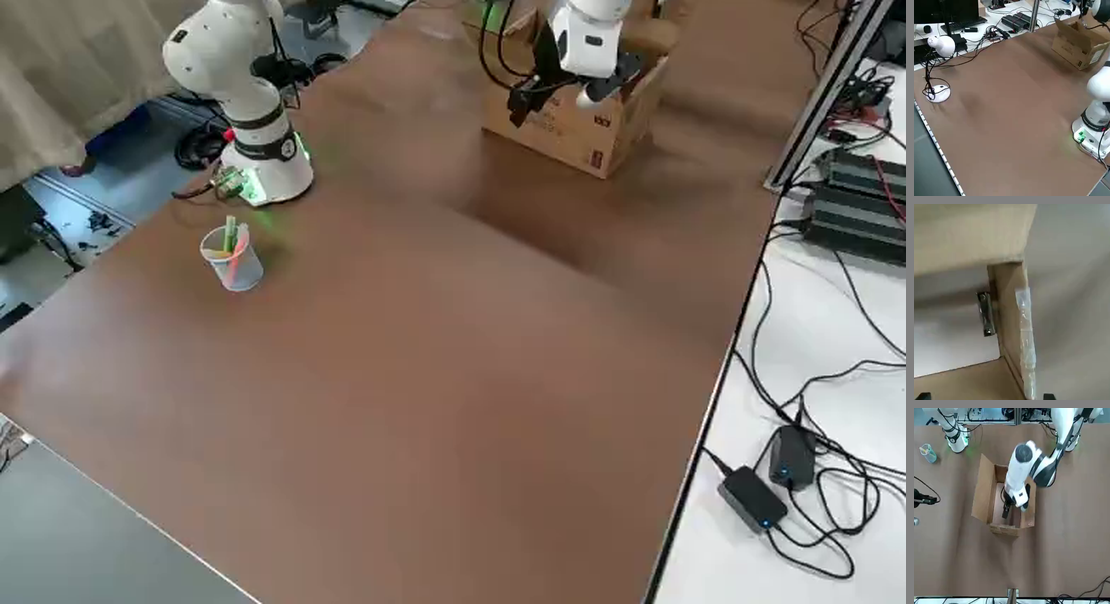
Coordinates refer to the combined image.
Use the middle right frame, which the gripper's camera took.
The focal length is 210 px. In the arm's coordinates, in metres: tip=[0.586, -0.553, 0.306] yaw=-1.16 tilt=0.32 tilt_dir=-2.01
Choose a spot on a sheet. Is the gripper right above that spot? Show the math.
Sheet: pixel (919, 344)
Where the gripper would land: (966, 305)
Gap right in the image ≈ -0.106 m
Gap up in the image ≈ -0.078 m
Image right, in the arm's axes = (cos(yaw), sin(yaw)) = (cos(-1.16), sin(-1.16)) = (0.399, -0.917)
Image up, in the arm's axes = (-sin(yaw), cos(yaw)) = (0.917, 0.399)
Move = gap right × image right + gap up × image up = -0.106 × (0.399, -0.917) + (-0.078) × (0.917, 0.399) = (-0.114, 0.066) m
Target = tip + move = (0.586, -0.553) + (-0.114, 0.066) = (0.472, -0.487) m
Length of the move = √((-0.114)² + 0.066²) = 0.132 m
Lined up (within 0.02 m)? 0.132 ≥ 0.02, so no
